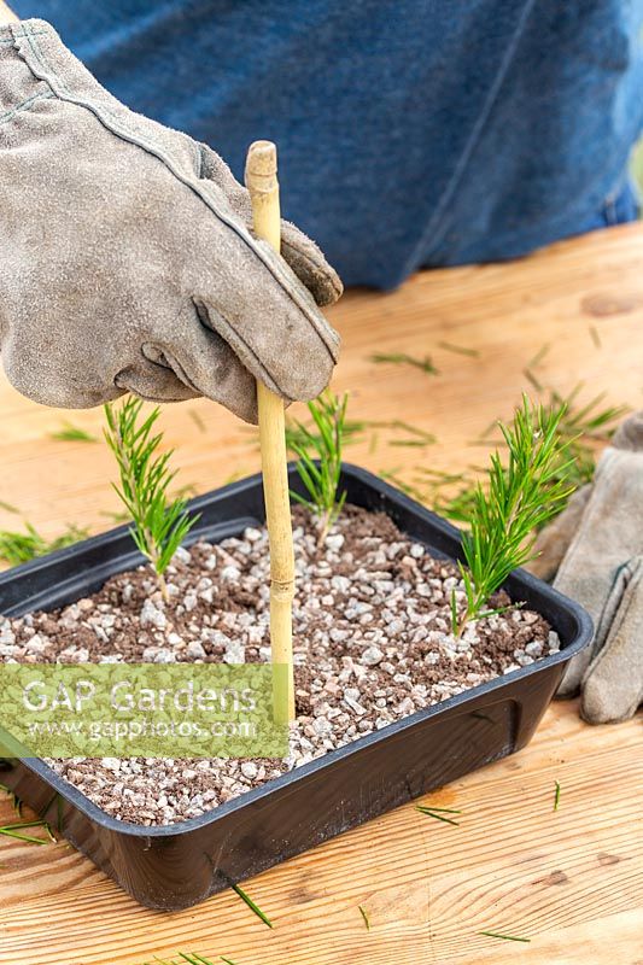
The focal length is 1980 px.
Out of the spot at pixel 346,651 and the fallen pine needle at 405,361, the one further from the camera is the fallen pine needle at 405,361.
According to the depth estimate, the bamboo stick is 66.4 cm from the camera.
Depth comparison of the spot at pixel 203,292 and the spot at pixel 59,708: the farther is the spot at pixel 59,708.
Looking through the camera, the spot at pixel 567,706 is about 79.4 cm away.
